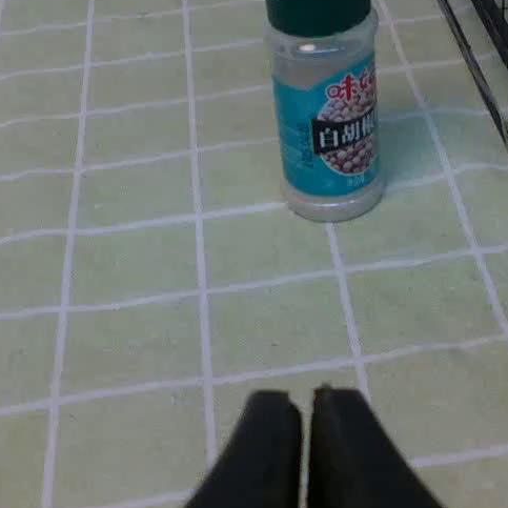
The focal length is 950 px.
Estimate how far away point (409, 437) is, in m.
0.275
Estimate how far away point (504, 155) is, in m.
0.364
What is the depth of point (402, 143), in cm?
37.7
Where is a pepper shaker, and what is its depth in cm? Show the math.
Location: (327, 76)
Endpoints: (272, 72), (376, 67)
Span in pixels = √((376 - 272)² + (72 - 67)²) = 104 px
Actual span ≈ 3.4 cm
Distance = focal length · actual span / span in pixels = 950 · 3.4 / 104 = 31.1 cm
